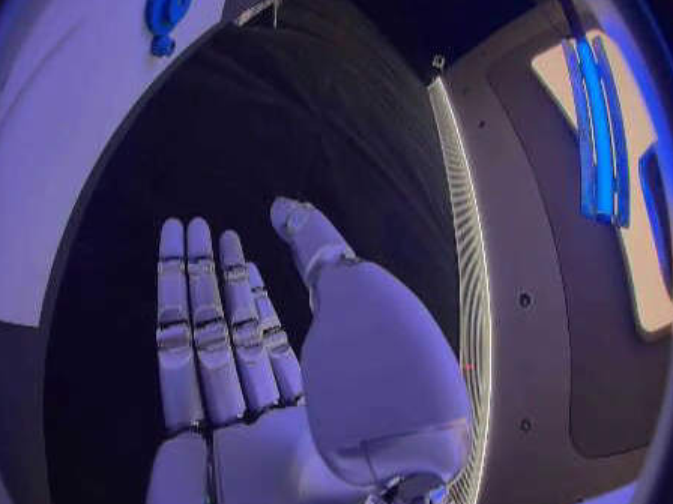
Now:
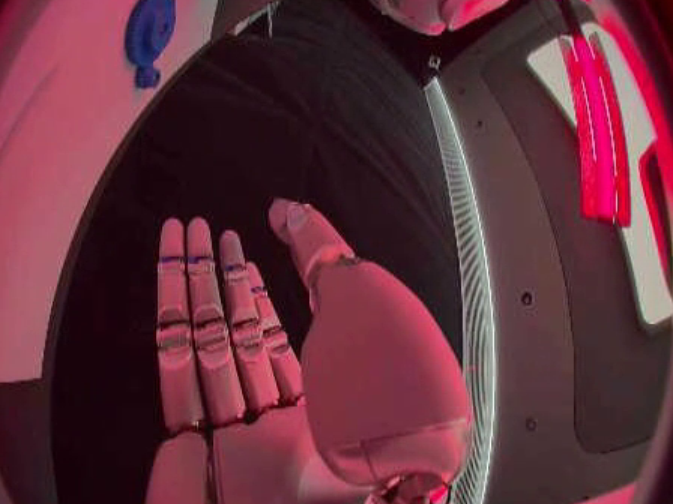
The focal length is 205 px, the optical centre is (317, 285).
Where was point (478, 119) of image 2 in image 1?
[480, 119]
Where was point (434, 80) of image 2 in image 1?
[438, 79]
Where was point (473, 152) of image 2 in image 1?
[475, 153]
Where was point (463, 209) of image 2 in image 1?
[463, 208]
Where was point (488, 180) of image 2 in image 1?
[490, 182]
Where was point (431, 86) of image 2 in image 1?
[435, 85]
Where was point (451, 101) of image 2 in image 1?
[454, 101]
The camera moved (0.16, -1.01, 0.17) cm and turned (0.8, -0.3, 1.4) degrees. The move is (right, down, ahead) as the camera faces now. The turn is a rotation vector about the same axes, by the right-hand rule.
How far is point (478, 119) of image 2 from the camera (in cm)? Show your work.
Same point in image 1: (480, 119)
Lens distortion: too large to triangulate
Depth by eye ≈ 149.2 cm
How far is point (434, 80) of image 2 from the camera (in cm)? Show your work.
Same point in image 1: (438, 79)
Lens distortion: too large to triangulate
Depth by eye ≈ 202.8 cm
